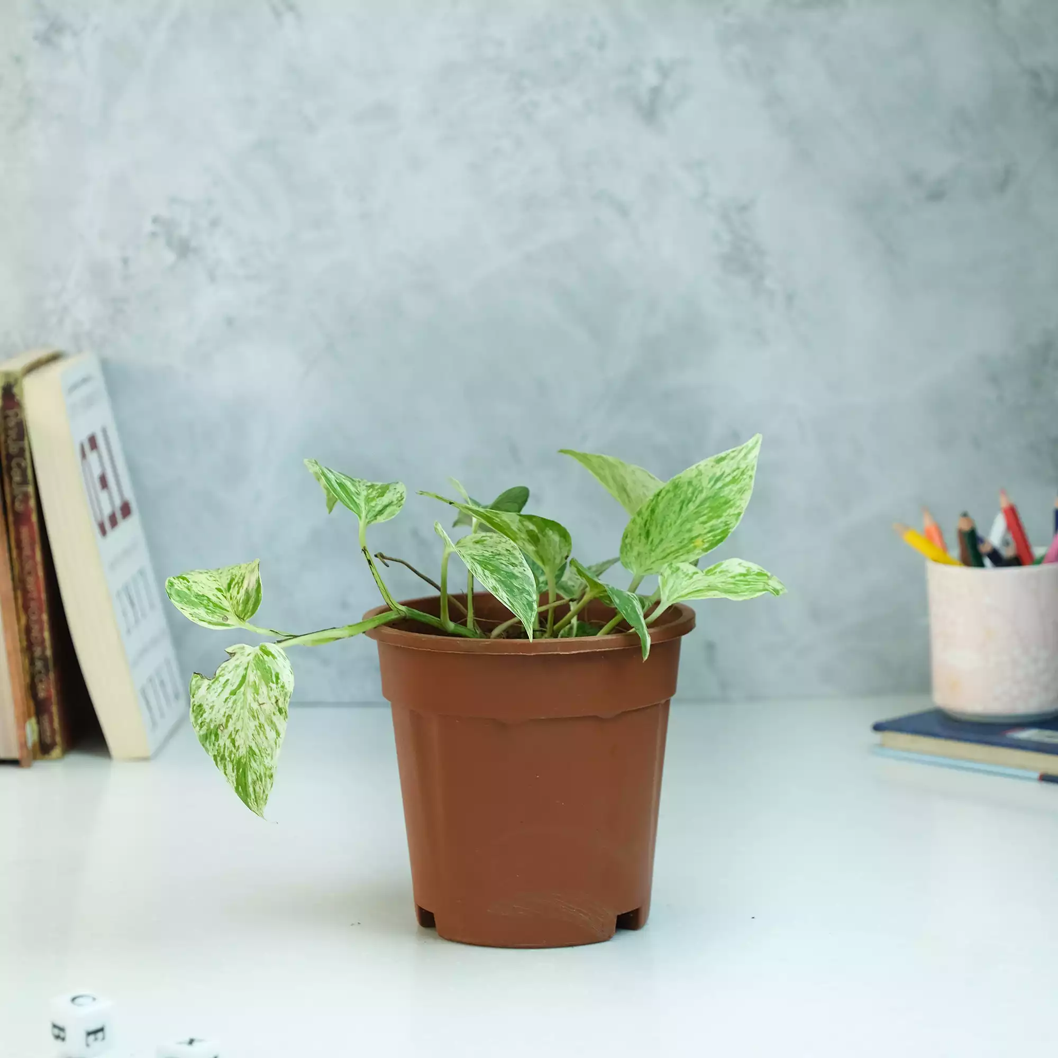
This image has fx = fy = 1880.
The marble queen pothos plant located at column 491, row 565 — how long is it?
About 8.1 inches, I think.
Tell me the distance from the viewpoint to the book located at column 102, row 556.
The book located at column 102, row 556 sits about 35.9 inches away.
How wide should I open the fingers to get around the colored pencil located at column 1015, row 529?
It measures about 0.3 inches.
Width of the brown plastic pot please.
Around 5.0 inches, I'd say.
